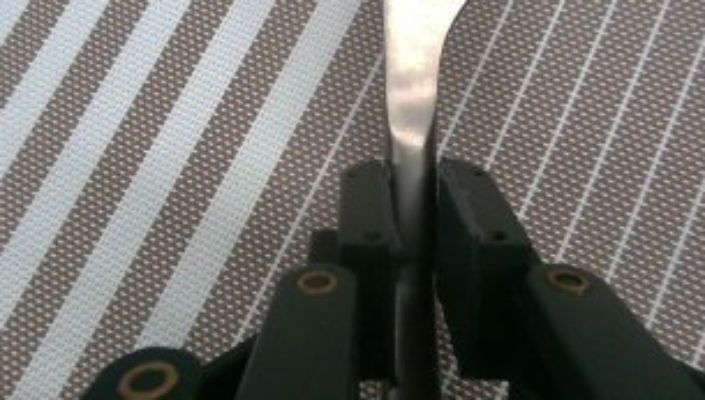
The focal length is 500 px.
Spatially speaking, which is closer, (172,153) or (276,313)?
(276,313)

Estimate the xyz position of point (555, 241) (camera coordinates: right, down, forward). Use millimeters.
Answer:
(50, 10, 123)

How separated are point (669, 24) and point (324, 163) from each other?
0.327 ft

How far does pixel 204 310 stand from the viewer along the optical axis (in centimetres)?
13.0

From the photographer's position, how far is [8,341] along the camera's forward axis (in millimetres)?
133

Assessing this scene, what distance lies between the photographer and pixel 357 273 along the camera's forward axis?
0.250ft

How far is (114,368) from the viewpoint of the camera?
6.0 centimetres

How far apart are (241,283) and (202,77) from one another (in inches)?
2.25

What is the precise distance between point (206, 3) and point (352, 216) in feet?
0.306

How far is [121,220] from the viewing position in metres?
0.135

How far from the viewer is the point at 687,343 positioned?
11.9 cm

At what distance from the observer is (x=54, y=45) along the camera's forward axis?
0.144 m

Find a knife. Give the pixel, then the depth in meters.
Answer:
[428, 10], 0.096 meters

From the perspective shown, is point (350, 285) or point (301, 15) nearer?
point (350, 285)

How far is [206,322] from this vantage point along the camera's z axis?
130mm

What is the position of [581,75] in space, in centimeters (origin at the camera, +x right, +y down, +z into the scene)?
(6.1, -3.3, 13.0)

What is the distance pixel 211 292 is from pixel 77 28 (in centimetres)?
8.6

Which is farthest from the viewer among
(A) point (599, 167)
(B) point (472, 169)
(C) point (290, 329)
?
(A) point (599, 167)
